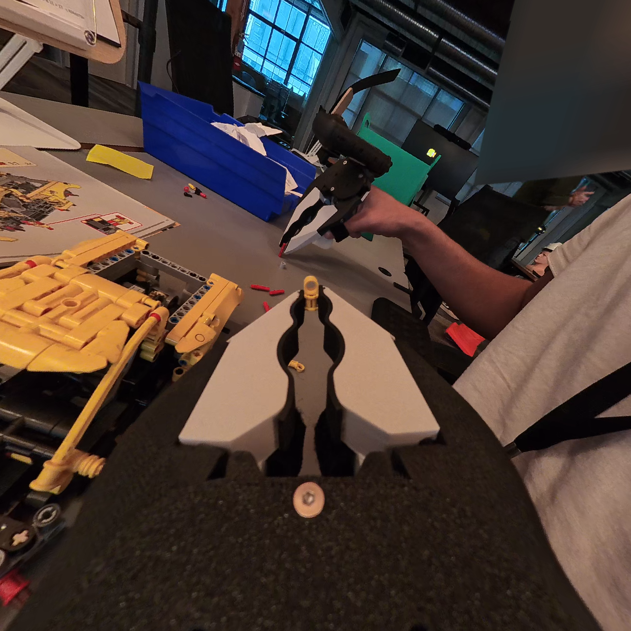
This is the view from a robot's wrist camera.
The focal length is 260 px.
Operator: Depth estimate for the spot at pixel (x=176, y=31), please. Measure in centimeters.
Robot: I'd estimate 97.8cm.
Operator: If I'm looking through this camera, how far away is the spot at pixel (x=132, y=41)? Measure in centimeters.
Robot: Maybe 338.1cm.
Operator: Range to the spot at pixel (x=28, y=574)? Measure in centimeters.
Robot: It's roughly 10.6cm from the lens.
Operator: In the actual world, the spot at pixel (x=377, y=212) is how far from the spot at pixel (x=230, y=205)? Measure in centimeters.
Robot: Estimated: 26.9cm.
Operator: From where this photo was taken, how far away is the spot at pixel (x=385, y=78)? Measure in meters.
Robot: Estimated at 1.301m.
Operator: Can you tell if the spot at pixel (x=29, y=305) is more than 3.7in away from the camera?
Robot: Yep
